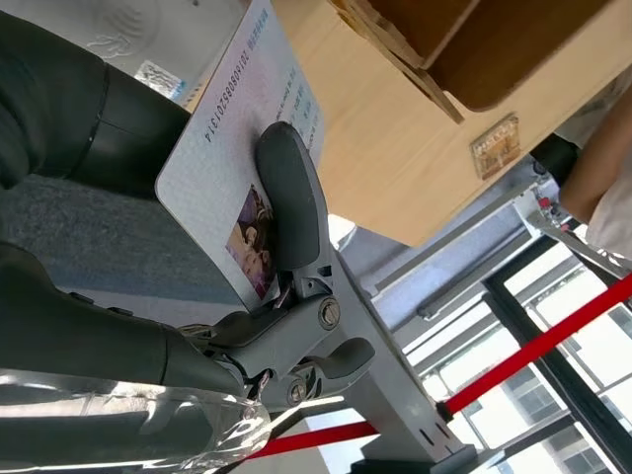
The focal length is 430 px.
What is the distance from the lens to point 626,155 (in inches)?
32.07

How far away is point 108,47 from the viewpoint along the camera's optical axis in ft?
0.649

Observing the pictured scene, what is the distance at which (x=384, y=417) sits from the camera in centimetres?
114.5

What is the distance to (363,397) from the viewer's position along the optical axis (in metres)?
1.152

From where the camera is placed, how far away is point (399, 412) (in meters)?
1.131

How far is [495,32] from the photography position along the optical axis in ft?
0.651

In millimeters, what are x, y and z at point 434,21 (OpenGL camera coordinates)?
(50, 91, -182)

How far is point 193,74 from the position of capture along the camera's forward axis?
23.0cm

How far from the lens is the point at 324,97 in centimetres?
33.7

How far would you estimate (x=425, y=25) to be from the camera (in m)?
0.184
